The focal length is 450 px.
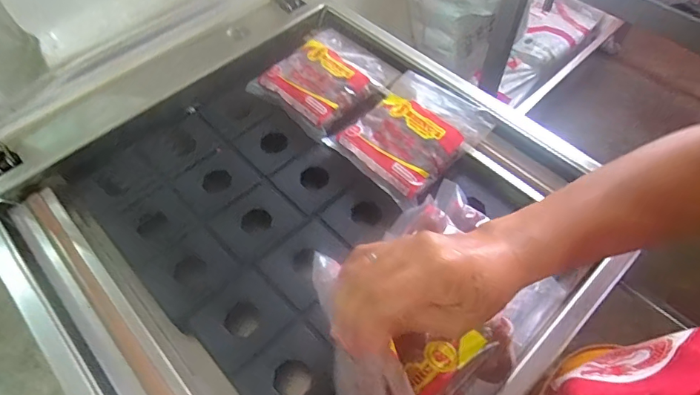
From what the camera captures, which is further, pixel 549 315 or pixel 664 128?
pixel 664 128

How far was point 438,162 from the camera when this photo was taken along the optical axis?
53.8 centimetres

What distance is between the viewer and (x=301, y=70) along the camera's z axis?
2.055 feet

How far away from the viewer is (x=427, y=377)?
0.39 m

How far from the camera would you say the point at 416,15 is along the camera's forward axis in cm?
148.4

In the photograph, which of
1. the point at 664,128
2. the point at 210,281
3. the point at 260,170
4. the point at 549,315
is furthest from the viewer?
the point at 664,128

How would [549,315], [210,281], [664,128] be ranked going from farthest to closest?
[664,128], [210,281], [549,315]

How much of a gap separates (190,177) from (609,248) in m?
0.47

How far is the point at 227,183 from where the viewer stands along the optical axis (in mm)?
570

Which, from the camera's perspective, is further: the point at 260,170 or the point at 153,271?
the point at 260,170

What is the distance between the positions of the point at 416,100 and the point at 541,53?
1.35 metres

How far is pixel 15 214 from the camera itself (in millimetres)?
537

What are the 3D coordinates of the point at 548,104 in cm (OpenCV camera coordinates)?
(77.8, -36.5, 176.9)

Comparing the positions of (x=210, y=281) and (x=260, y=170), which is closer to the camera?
(x=210, y=281)

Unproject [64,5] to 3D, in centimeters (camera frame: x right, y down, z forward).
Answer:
(-36.4, -24.4, 57.5)

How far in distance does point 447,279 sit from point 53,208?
1.642ft

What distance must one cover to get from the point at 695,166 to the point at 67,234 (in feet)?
1.97

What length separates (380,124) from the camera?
22.21 inches

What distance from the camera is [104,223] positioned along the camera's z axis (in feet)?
1.77

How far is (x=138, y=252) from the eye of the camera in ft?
1.70

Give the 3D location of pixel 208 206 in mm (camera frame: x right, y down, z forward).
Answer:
(-173, 11, 552)

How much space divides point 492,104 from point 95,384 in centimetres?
52.9

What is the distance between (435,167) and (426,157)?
17mm
